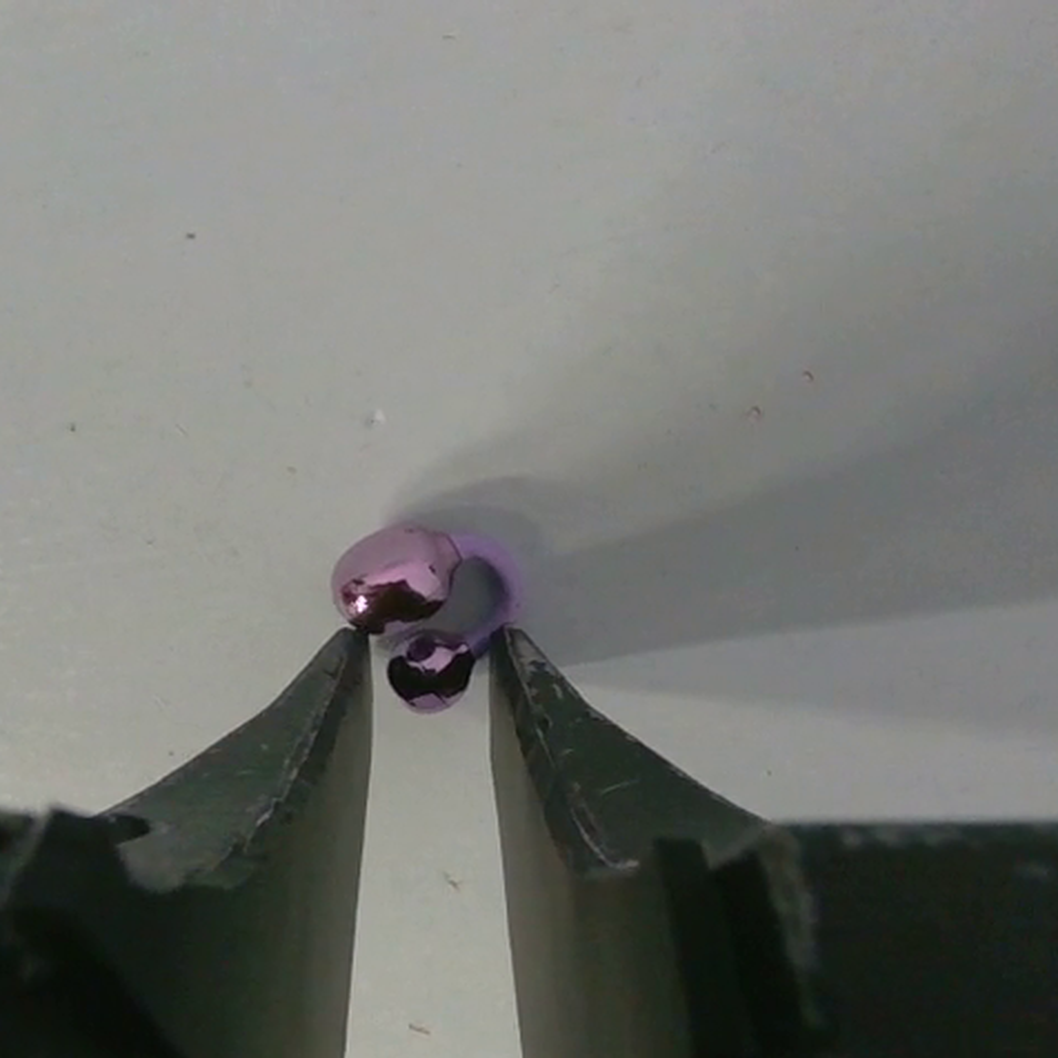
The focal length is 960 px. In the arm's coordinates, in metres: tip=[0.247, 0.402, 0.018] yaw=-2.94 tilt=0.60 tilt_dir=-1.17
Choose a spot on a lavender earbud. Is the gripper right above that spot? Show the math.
Lavender earbud: at (394, 567)
Where the gripper would land: (429, 647)
Error right in the picture ≈ -0.004 m
Error up in the picture ≈ 0.016 m
Picture right, in the arm's axes = (cos(yaw), sin(yaw)) = (cos(-2.94), sin(-2.94)) = (-0.980, -0.200)
Picture up, in the arm's axes = (-sin(yaw), cos(yaw)) = (0.200, -0.980)
Move = error right × picture right + error up × picture up = -0.004 × (-0.980, -0.200) + 0.016 × (0.200, -0.980) = (0.007, -0.015) m
Goal = tip + move = (0.247, 0.402) + (0.007, -0.015) = (0.254, 0.387) m
Length of the move = √(0.007² + (-0.015)²) = 0.017 m
Lined up (within 0.02 m)? 0.017 < 0.02, so yes
